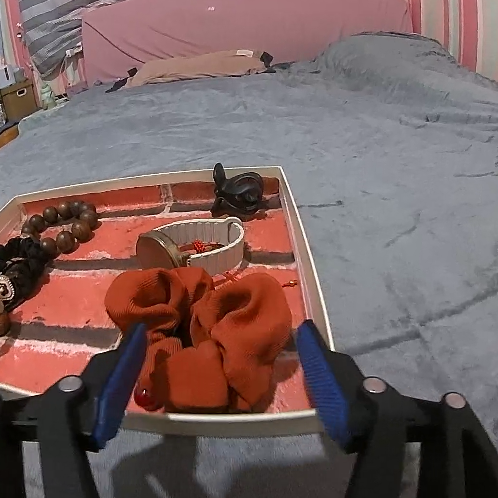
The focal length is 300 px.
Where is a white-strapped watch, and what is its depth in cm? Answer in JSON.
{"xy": [161, 246], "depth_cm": 19.0}
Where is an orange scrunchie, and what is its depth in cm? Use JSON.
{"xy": [214, 344], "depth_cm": 12.6}
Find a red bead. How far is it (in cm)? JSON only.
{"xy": [142, 396], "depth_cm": 12.0}
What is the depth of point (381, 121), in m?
0.513
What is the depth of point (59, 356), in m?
0.172
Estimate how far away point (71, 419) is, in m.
0.059
